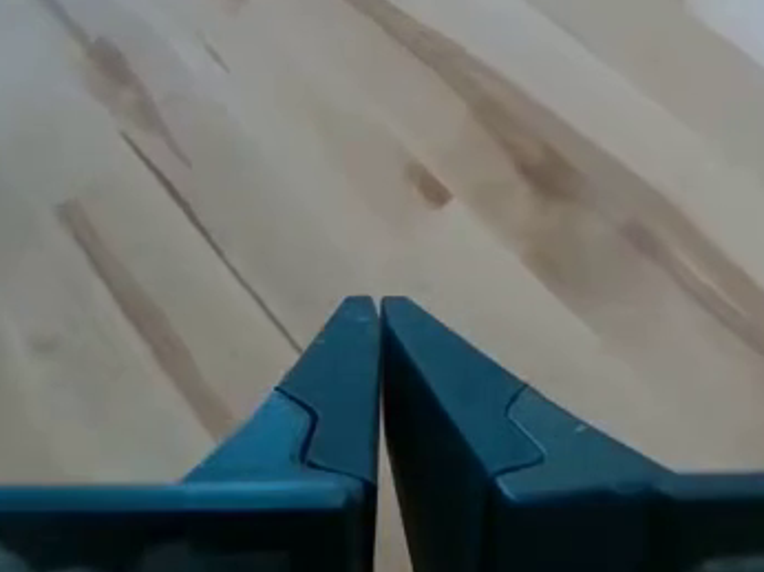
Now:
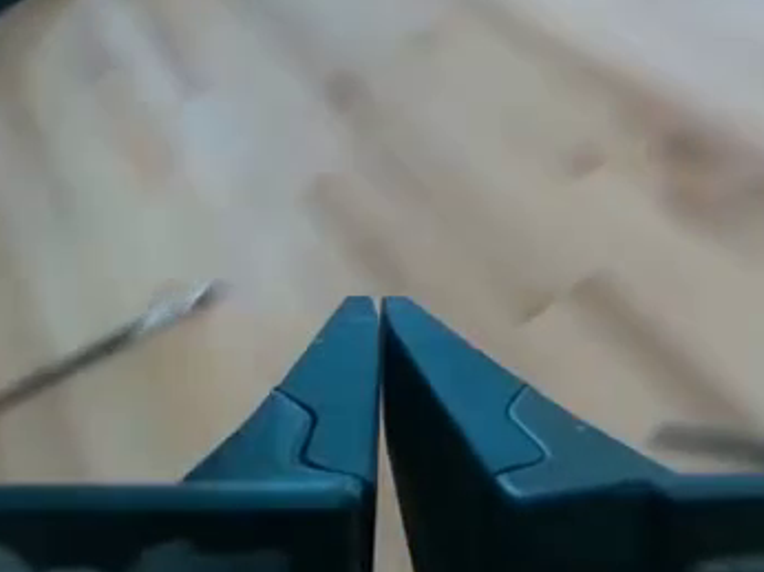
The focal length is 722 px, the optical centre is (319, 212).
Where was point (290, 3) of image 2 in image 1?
out of view
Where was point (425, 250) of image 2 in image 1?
[221, 311]
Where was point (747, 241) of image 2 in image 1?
[618, 314]
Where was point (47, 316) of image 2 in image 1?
out of view
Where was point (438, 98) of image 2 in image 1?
[239, 77]
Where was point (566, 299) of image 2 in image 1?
hidden
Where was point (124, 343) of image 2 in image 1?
out of view
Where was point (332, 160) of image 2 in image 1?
[96, 163]
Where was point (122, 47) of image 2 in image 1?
out of view
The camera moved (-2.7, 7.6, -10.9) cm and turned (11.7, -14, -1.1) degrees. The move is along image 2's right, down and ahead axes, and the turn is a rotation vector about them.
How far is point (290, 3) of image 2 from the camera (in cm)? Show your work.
Match in image 1: out of view, so can't triangulate
Depth by eye: about 54.6 cm
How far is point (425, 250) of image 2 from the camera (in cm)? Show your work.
Match in image 1: (221, 311)
Lens distortion: small
Corrected for the turn = (221, 311) rotated by (-11.7, 14, 1.1) degrees = (395, 468)
Shift in y = 468 - 250 = 218 px
Pixels from centre = 468 - 212 = 256 px
Depth = (focal length * move down - pixels from centre * move ahead) / shift = (722 * 7.6 - 256 * (-10.9)) / 218 = (5487.2 - (-2790.4)) / 218 = 8277.6 / 218 = 38.0 cm
